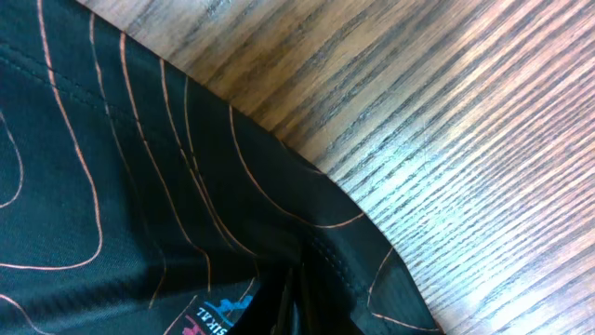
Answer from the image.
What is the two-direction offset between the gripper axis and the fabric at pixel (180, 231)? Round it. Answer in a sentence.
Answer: I'd say 3 centimeters to the left and 2 centimeters up.
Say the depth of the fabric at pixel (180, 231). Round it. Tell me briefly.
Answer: Around 8 centimeters.
